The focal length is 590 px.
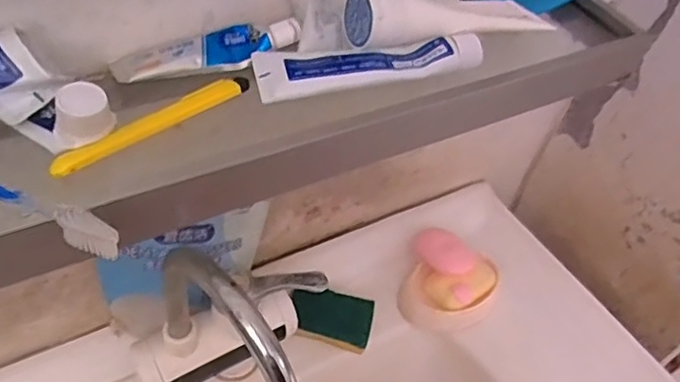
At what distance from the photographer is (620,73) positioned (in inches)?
20.53

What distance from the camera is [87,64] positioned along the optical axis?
0.387 meters

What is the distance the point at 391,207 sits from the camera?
28.63 inches

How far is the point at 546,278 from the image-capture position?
699 mm

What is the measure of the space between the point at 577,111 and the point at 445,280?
0.283 meters

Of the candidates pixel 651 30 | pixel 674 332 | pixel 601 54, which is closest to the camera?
pixel 601 54

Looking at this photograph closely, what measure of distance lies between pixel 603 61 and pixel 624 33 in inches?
1.26

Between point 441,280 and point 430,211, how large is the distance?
0.163 metres

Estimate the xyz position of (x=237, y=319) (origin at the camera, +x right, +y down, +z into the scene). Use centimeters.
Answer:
(-6.2, 7.8, 35.8)

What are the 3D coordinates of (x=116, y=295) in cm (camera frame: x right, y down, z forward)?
(-20.5, 9.6, 54.4)

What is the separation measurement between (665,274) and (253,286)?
50.6 cm

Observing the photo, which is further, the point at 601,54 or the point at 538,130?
the point at 538,130

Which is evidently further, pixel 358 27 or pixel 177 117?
pixel 358 27

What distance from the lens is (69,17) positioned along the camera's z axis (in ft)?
1.190

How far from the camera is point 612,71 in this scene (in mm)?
518

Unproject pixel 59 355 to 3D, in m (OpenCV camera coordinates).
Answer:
(-0.276, 0.162, 0.582)

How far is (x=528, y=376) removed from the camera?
63.4cm

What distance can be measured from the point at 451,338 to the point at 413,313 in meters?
0.050

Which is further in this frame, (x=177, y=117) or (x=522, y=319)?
(x=522, y=319)

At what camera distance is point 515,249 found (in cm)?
72.6

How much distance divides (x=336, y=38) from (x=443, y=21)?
78 mm

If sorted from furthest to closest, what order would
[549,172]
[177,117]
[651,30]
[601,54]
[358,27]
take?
[549,172] → [651,30] → [601,54] → [358,27] → [177,117]

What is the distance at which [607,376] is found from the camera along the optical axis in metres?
0.639
